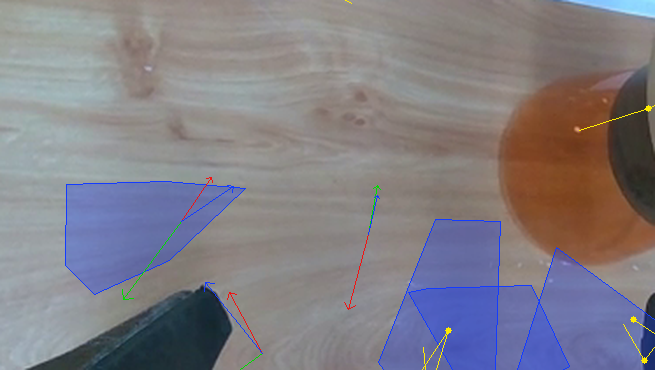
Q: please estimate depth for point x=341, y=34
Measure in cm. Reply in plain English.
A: Maybe 33.5 cm.
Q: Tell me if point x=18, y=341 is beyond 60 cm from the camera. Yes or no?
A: No
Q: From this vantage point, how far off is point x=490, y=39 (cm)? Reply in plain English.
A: Around 35.3 cm.
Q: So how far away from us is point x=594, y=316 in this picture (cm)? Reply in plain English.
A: Estimated at 34.8 cm.
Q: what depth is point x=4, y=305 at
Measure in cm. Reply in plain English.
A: Point x=4, y=305 sits about 29.0 cm away.
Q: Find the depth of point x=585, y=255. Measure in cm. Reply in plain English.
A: Approximately 34.5 cm.
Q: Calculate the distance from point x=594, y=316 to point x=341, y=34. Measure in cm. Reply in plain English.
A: They're about 17.7 cm apart.
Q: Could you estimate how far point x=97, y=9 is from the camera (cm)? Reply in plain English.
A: Around 31.2 cm.
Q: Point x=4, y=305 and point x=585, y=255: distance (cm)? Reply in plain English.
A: ~24.4 cm
